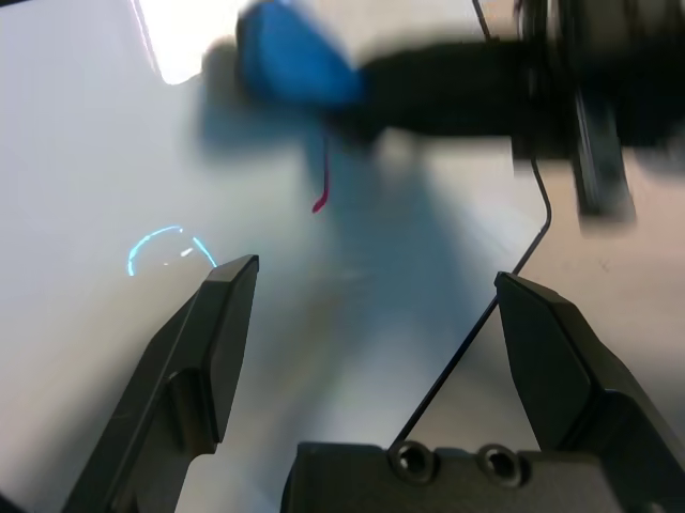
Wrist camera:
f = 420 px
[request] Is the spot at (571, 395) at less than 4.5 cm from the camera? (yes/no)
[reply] No
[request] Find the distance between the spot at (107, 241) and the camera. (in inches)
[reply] Roughly 5.7 in
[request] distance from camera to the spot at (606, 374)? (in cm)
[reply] Roughly 7.8 cm
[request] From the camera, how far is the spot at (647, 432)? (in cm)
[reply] Roughly 7.0 cm
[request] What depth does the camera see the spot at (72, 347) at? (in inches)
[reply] Roughly 5.3 in
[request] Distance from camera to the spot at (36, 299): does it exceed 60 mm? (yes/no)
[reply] Yes
